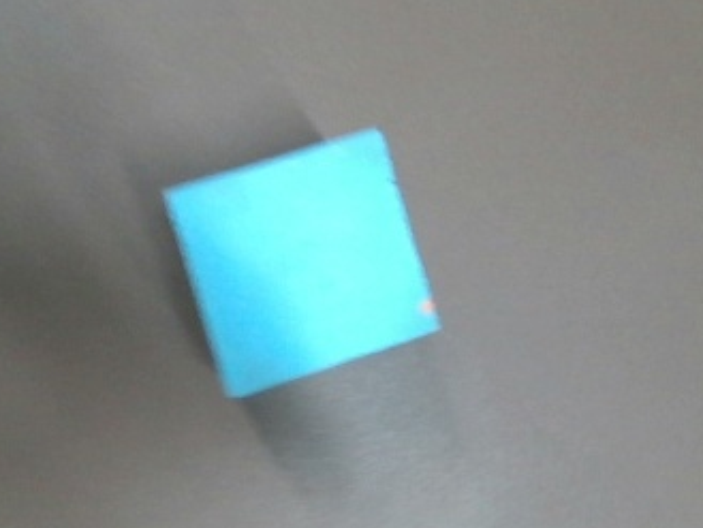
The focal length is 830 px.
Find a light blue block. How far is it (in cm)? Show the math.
Position in the image: (295, 242)
Edge pixels: (194, 296), (408, 228)
Size in the image = √((408 - 194)² + (296 - 228)²) = 225 px
Real size ≈ 6.1 cm
Depth = focal length · real size / size in the image = 830 · 6.1 / 225 = 22.5 cm
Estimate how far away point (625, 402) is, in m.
0.297
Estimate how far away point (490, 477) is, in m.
0.292
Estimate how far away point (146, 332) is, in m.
0.275
